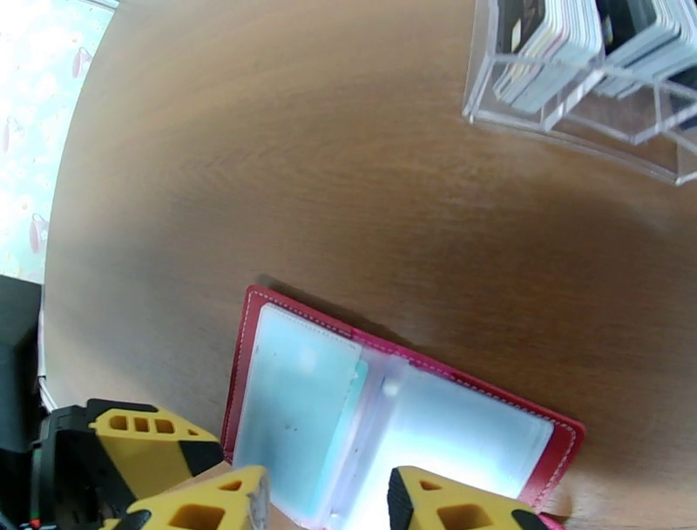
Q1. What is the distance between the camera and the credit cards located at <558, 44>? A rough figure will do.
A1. ~7 cm.

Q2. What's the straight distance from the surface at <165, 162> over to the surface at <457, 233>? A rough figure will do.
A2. ~21 cm.

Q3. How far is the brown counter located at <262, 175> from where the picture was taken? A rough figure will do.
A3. ~18 cm.

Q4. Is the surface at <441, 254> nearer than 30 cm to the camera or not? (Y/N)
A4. Y.

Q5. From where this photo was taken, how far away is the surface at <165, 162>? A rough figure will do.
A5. ~23 cm.

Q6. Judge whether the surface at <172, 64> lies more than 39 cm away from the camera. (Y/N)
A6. N.

